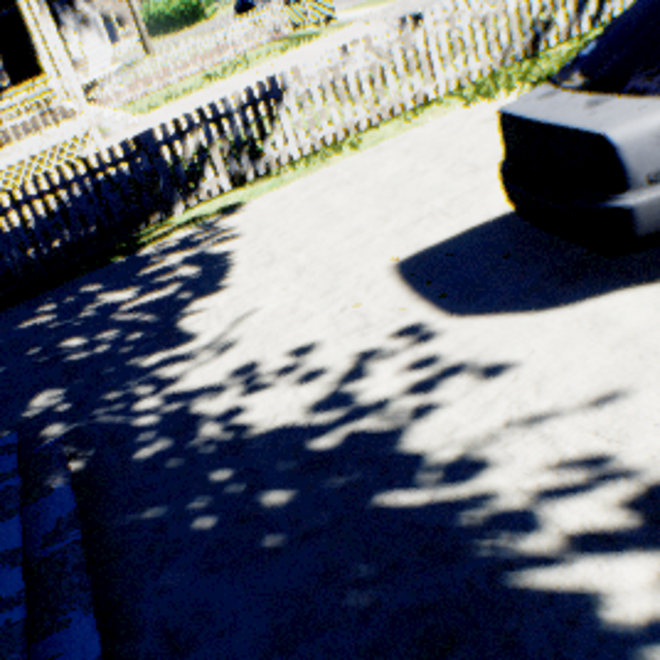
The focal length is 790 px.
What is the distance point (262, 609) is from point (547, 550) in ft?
4.60

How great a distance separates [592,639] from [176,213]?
9845 mm

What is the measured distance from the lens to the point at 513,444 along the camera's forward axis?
15.0ft

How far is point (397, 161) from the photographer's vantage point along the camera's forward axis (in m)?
10.7

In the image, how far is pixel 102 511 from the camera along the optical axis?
5.13 meters

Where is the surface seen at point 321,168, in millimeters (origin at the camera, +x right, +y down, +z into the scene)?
(-195, -2254, 11716)

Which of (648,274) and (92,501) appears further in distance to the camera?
(648,274)

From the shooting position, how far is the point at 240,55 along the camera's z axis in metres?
32.6

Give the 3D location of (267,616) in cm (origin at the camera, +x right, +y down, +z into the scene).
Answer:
(-32, 144, 381)

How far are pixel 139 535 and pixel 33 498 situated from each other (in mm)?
986

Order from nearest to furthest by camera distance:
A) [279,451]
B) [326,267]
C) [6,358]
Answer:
[279,451] → [326,267] → [6,358]

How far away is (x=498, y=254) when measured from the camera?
276 inches

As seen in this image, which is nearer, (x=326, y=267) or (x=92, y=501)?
(x=92, y=501)

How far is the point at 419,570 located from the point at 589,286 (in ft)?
9.69

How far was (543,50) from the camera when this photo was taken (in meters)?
13.8

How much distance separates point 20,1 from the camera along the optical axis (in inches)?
1008

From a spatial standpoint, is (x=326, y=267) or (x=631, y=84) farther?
(x=326, y=267)

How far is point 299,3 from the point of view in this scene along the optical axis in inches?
1219

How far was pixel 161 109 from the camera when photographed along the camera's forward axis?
25.6 m

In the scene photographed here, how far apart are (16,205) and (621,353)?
884 centimetres

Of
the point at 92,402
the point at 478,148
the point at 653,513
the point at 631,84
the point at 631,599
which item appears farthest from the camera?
the point at 478,148

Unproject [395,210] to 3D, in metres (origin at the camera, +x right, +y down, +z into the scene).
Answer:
(0.65, -1.25, 8.95)

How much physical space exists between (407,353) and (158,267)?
497cm
